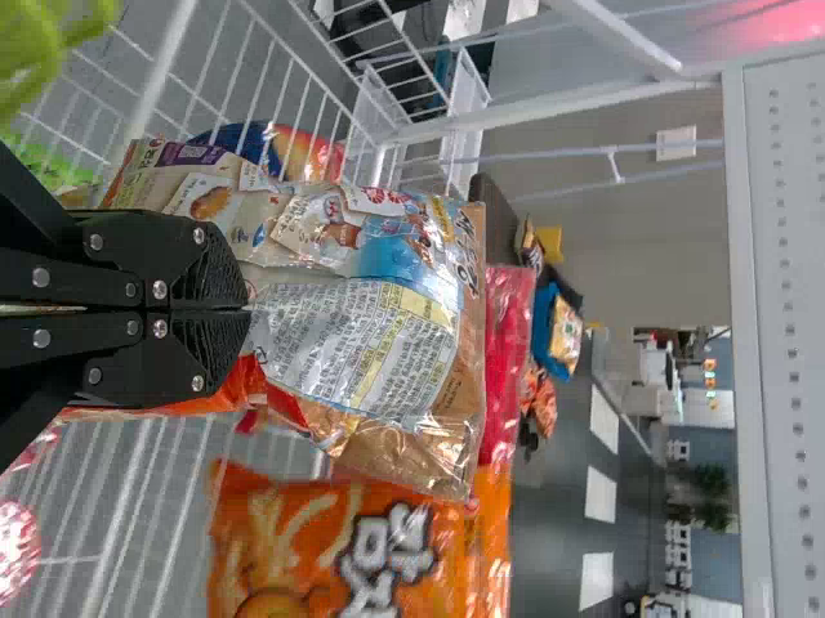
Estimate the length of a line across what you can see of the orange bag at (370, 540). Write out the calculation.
Real size ~ 18.1 cm
Opposite edges: (213, 540), (463, 540)
Size in the image = 463 - 213 = 250 px
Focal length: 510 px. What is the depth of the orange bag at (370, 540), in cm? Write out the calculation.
Depth = focal length * real size / size in the image = 510 * 18.1 / 250 = 36.9 cm
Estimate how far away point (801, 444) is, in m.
0.308
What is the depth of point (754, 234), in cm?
36.0
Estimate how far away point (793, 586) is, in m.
0.287
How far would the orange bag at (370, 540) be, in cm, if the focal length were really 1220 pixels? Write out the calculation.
Depth = focal length * real size / size in the image = 1220 * 18.1 / 250 = 88.3 cm
